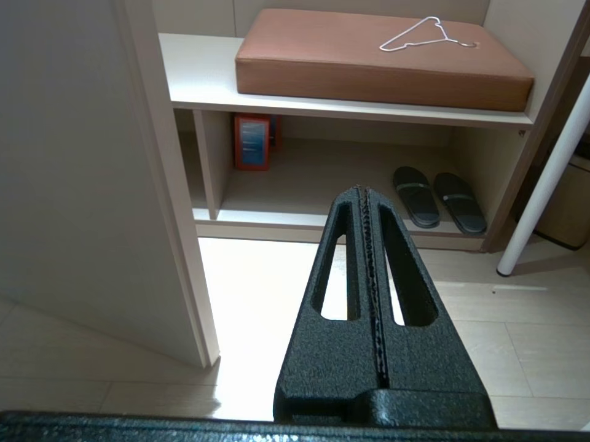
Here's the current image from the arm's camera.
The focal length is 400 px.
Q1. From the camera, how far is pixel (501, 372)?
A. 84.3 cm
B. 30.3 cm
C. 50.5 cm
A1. A.

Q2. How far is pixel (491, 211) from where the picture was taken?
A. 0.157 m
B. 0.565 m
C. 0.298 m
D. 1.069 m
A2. D.

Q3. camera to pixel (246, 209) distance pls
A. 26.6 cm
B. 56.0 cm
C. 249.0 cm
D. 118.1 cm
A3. D.

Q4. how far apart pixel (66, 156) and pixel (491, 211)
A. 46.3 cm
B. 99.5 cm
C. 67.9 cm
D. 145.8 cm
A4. B.

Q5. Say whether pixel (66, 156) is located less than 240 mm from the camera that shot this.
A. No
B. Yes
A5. A.

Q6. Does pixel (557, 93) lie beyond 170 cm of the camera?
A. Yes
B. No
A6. B.

